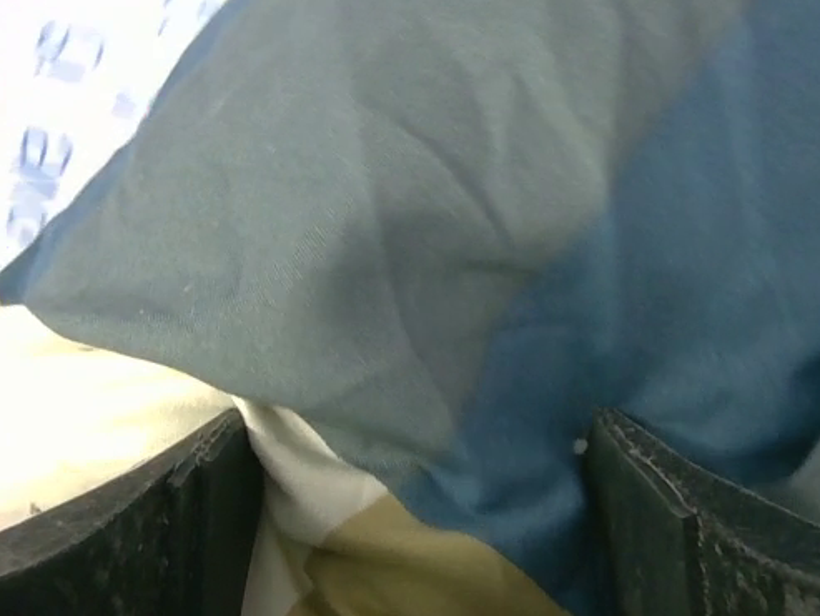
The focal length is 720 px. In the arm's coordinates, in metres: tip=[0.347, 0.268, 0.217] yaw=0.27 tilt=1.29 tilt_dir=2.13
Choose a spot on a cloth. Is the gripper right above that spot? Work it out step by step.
Cloth: pixel (546, 172)
Spot straight below the gripper: (424, 422)
Offset right in the picture ≈ 0.029 m
Offset up in the picture ≈ 0.048 m
Picture right, in the arm's axes = (cos(yaw), sin(yaw)) = (cos(0.27), sin(0.27)) = (0.964, 0.267)
Picture up, in the arm's axes = (-sin(yaw), cos(yaw)) = (-0.267, 0.964)
Move = offset right * picture right + offset up * picture up = 0.029 * (0.964, 0.267) + 0.048 * (-0.267, 0.964) = (0.015, 0.054) m
New position = tip + move = (0.347, 0.268) + (0.015, 0.054) = (0.362, 0.322) m
Length of the move = sqrt(0.015^2 + 0.054^2) = 0.056 m
Lined up (within 0.02 m)? 0.056 >= 0.02, so no
